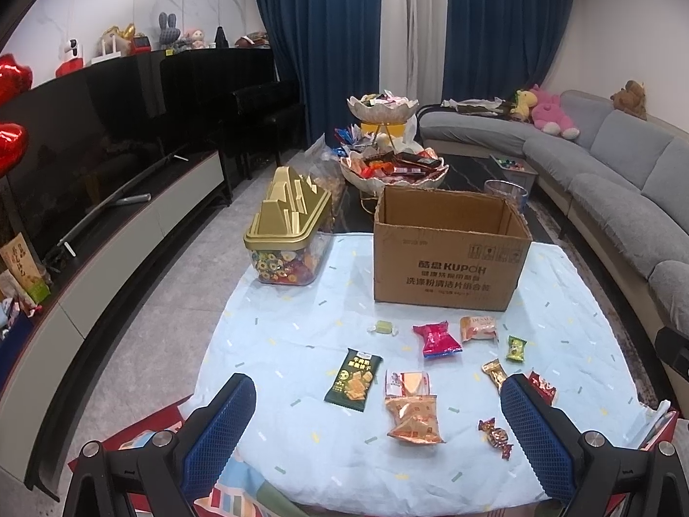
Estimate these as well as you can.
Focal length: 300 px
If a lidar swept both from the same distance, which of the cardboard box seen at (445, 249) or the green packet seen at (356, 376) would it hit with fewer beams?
the green packet
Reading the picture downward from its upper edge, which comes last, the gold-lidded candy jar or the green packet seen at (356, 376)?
the green packet
